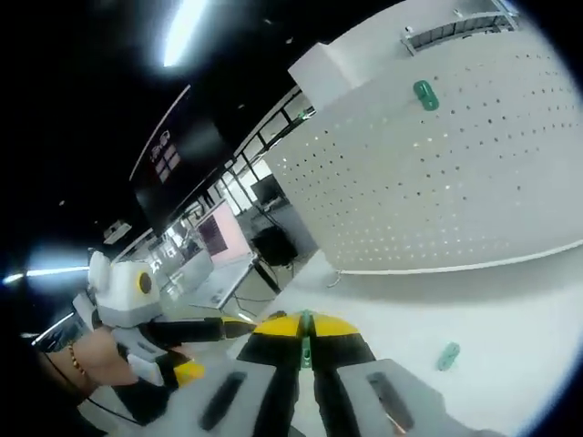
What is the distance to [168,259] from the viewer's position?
483.6cm

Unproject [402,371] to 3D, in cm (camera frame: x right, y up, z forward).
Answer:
(3.4, -5.2, 4.6)

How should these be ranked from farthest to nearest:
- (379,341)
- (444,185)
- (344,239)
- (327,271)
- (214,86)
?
(214,86)
(327,271)
(344,239)
(379,341)
(444,185)

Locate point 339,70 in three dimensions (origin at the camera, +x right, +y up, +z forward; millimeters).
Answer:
(473, 2071, 1970)

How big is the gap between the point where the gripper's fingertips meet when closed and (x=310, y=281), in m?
0.46

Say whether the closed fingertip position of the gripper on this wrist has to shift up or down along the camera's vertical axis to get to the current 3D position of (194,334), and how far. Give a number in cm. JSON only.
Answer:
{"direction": "down", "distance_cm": 7.3}

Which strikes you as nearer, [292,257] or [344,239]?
[344,239]

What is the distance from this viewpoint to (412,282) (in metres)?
0.34

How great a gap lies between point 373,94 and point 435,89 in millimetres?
95

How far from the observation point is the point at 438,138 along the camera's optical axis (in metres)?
0.20

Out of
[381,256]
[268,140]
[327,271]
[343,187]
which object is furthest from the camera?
[268,140]

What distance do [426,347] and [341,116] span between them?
0.39 meters

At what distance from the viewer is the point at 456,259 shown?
0.904 ft

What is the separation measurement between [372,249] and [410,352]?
0.23 m

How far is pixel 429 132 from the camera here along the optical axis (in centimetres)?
20.5

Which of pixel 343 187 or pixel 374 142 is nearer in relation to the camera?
pixel 374 142

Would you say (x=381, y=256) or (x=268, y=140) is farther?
(x=268, y=140)

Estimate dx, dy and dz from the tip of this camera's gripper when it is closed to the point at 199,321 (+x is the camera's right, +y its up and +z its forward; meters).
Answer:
(-0.135, -0.061, 0.054)

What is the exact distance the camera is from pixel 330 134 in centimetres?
30.5

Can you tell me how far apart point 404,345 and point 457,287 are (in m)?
0.14

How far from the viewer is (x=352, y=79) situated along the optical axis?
2042 mm

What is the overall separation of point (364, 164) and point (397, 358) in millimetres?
322

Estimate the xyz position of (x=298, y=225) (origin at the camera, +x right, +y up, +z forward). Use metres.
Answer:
(-0.085, -0.026, 2.776)

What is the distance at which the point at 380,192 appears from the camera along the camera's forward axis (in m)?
0.31

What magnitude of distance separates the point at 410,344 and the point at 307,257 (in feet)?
8.59

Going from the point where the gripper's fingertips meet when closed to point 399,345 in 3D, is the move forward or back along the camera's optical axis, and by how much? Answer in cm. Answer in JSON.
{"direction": "forward", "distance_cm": 11.2}

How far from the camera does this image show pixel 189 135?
0.50m
